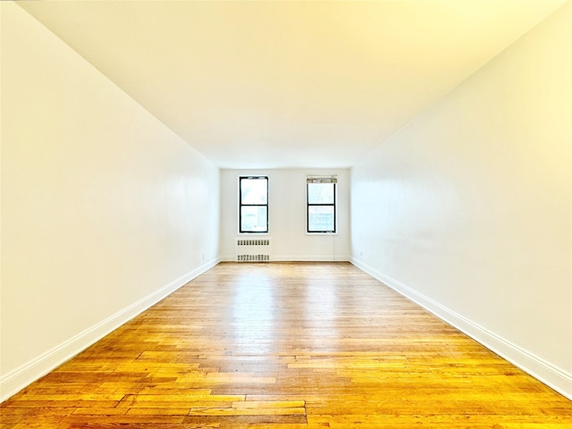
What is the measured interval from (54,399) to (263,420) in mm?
1204

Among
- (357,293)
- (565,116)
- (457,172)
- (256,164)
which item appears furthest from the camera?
(256,164)

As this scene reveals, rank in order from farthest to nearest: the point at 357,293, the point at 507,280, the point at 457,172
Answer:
the point at 357,293 → the point at 457,172 → the point at 507,280

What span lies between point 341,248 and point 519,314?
511cm

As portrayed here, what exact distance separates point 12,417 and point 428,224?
3.61 meters

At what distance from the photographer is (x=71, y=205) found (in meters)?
2.10

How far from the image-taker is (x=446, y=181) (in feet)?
9.26

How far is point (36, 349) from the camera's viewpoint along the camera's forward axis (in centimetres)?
179

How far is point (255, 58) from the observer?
2.20 metres

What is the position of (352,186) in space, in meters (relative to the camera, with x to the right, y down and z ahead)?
(1.61, -0.68, 6.74)

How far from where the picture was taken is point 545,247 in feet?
5.86

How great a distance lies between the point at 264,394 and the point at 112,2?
2486 mm

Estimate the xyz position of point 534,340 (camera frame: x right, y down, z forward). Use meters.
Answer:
(1.65, 0.83, 1.85)

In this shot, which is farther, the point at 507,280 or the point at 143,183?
the point at 143,183

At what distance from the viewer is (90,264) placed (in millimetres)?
2303

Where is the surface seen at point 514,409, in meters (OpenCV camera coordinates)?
(1.24, 1.06, 1.51)

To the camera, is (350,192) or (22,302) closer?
(22,302)

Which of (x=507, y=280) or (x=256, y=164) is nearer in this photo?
(x=507, y=280)

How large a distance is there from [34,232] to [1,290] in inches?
14.9

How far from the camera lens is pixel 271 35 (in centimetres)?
193

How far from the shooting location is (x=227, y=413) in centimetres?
148

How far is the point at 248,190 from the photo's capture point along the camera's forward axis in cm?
720

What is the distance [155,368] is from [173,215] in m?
2.48
